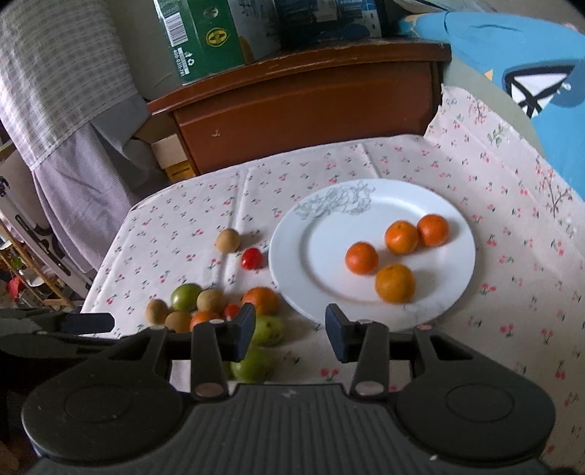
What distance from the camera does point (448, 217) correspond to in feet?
0.81

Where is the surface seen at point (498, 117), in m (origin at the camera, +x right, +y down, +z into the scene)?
(0.245, -0.150, 0.222)

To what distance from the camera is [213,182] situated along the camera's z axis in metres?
0.43

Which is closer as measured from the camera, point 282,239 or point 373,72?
point 282,239

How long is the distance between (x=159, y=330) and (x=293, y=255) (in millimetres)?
190

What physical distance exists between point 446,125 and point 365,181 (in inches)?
7.28

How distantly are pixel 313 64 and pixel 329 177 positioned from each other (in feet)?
0.55

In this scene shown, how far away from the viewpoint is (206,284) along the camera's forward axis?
28.0 centimetres

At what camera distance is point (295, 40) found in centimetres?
49.7

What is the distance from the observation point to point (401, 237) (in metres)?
0.23

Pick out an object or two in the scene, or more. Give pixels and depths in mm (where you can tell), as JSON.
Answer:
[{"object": "blue cushion", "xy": [529, 73]}, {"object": "white plate", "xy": [453, 227], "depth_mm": 238}]

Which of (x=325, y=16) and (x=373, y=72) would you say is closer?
(x=373, y=72)

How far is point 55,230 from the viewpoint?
54.3 cm

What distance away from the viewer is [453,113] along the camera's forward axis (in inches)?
12.48

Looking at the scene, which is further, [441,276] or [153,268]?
[153,268]

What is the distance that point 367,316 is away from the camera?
0.20 metres

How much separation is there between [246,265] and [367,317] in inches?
5.22

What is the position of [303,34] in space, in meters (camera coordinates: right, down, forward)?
(0.032, -0.477, 0.479)
